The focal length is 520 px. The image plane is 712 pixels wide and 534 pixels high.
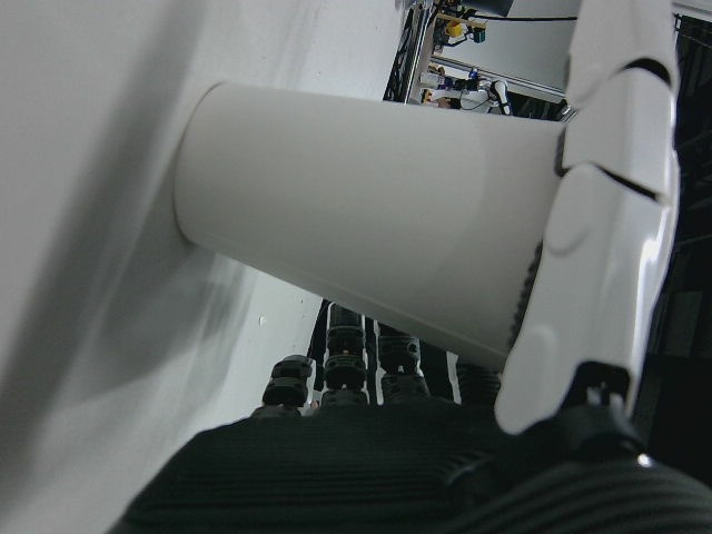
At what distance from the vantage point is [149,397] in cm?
17.6

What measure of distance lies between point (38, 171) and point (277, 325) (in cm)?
27.6

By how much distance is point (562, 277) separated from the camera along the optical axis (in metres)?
0.078

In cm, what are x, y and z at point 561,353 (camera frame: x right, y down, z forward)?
(2.9, 1.2, 7.4)

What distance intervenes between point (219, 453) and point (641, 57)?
0.095 metres

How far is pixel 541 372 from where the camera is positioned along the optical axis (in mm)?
76

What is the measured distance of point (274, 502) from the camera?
0.248 ft

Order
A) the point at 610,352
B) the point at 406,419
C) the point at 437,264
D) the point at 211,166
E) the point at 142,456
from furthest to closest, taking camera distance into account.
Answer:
the point at 142,456, the point at 211,166, the point at 437,264, the point at 406,419, the point at 610,352

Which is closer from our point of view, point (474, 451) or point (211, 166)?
point (474, 451)

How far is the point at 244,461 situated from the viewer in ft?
0.274

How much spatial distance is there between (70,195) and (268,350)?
263mm

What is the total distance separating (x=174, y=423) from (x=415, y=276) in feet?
0.453

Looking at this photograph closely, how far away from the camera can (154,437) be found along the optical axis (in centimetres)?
19.0

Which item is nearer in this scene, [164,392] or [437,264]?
[437,264]

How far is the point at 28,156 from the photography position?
0.091 meters

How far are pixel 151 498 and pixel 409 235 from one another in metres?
0.073

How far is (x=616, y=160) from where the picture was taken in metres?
0.078

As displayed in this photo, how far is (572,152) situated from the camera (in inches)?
3.39

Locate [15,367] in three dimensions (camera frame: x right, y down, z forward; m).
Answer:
(-0.069, 0.020, 0.104)

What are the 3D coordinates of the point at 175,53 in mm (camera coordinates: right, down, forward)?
(-46, -54, 129)

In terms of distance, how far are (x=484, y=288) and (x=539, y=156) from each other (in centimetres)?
3.0

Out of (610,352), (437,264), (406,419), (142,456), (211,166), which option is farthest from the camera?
(142,456)

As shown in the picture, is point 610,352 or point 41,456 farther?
point 41,456
